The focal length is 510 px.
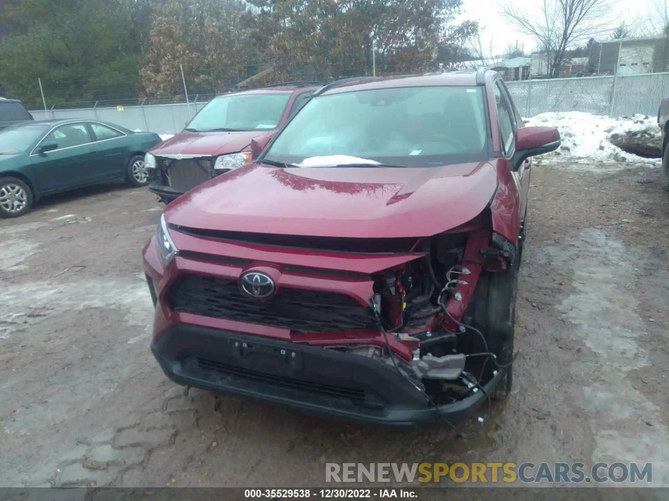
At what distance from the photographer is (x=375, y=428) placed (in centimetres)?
226

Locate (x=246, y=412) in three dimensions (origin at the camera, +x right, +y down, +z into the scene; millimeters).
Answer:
(-523, 966, 3027)

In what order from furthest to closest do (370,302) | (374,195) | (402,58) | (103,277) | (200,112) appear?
(402,58) → (200,112) → (103,277) → (374,195) → (370,302)

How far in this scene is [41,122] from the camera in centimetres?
905

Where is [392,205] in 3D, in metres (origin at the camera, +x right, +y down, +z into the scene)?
(0.27, -0.21, 2.39)

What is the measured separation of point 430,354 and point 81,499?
72.5 inches

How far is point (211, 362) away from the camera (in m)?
2.57

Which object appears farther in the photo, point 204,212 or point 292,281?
point 204,212

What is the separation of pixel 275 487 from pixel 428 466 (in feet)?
2.54

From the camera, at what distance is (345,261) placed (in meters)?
2.20

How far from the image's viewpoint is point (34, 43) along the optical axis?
2975 cm

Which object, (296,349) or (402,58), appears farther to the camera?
(402,58)

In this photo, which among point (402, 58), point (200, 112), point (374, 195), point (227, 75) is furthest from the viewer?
point (227, 75)

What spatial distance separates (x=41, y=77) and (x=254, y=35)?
47.1 ft

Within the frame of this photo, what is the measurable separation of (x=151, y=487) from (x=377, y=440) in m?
1.18

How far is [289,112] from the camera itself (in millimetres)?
7191

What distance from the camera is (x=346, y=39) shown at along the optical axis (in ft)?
67.4

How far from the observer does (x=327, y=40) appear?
21.2m

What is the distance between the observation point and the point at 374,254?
7.30 feet

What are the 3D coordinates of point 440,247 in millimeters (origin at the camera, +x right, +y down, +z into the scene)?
(519, -13, 2492)

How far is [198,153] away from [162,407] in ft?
12.7

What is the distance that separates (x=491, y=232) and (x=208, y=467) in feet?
6.12

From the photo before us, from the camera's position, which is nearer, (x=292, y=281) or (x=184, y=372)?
(x=292, y=281)
